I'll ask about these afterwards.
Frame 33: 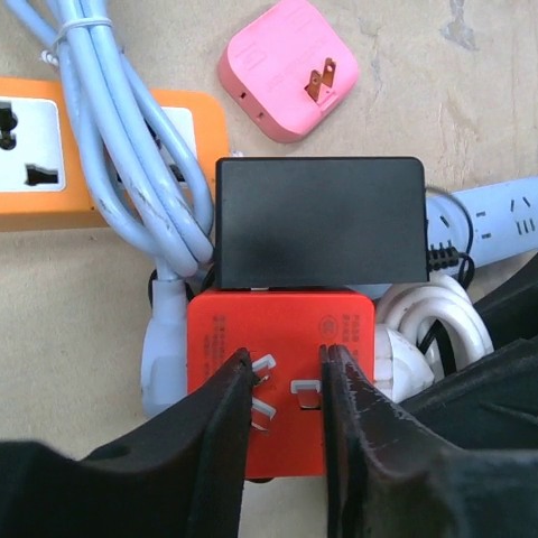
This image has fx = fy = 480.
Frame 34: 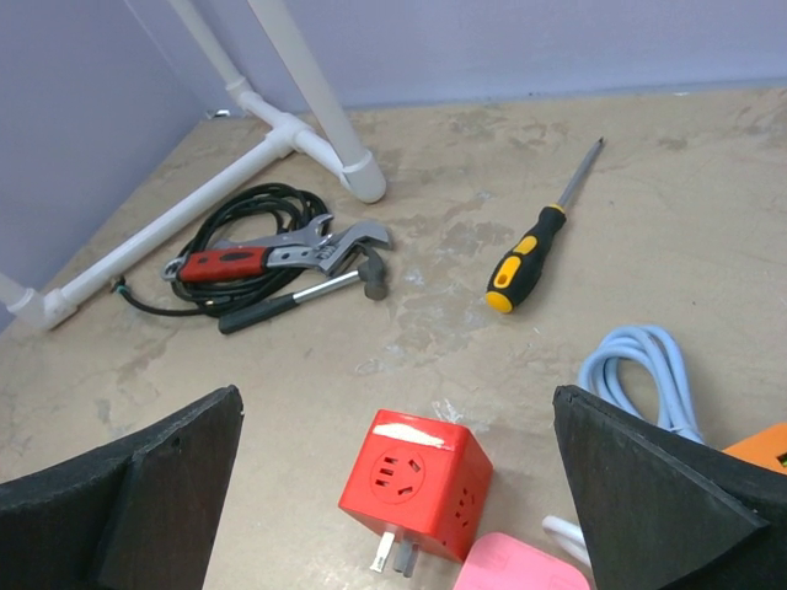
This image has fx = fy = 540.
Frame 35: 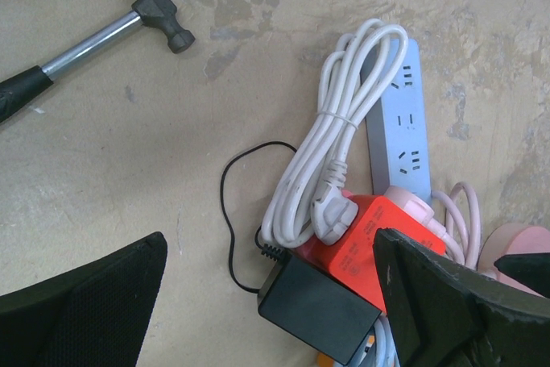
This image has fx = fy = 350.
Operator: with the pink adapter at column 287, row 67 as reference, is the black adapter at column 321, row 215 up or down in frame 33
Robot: down
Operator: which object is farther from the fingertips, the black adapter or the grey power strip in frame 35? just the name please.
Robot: the grey power strip
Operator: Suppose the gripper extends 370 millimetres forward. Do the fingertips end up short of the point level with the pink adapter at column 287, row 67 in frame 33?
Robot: no
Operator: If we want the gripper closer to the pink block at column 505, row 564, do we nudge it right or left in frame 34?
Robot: right
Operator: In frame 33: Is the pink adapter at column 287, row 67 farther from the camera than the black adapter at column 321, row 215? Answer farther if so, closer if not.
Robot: farther
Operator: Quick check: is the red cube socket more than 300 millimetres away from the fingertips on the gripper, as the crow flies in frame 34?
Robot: no
